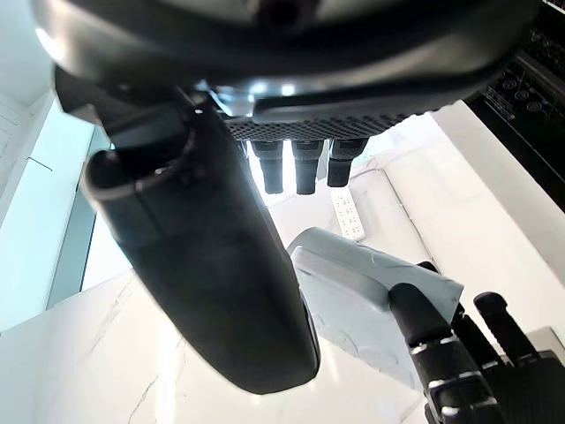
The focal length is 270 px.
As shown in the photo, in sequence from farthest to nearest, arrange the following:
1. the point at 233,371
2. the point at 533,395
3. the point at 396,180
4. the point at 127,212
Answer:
1. the point at 396,180
2. the point at 533,395
3. the point at 233,371
4. the point at 127,212

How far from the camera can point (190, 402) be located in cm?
74.4

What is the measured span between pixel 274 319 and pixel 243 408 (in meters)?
0.781

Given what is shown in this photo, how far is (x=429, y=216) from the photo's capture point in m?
0.661

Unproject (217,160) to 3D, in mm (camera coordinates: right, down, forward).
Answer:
(-13, -10, 52)

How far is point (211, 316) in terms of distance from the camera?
0.061m

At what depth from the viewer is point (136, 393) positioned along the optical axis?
0.818m

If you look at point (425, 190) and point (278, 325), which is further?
point (425, 190)

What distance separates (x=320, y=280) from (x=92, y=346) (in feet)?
3.842

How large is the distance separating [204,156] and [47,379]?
55.27 inches

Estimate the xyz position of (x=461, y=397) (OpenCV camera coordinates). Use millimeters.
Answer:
(68, 71, 102)

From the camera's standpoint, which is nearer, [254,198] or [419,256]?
[254,198]

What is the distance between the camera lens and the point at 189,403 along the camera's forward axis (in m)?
0.744

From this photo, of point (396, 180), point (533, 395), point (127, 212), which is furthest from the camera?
point (396, 180)

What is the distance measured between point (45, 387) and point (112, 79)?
1.398 meters

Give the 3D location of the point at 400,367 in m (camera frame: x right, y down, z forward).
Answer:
(0.073, 0.097, 0.168)

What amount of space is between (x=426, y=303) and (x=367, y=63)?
12.1 cm

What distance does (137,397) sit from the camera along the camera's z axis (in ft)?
2.657

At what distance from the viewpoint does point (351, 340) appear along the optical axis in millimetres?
181

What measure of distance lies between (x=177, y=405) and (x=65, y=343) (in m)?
0.607

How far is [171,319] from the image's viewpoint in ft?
0.198

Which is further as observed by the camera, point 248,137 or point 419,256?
point 419,256

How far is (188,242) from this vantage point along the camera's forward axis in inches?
2.09
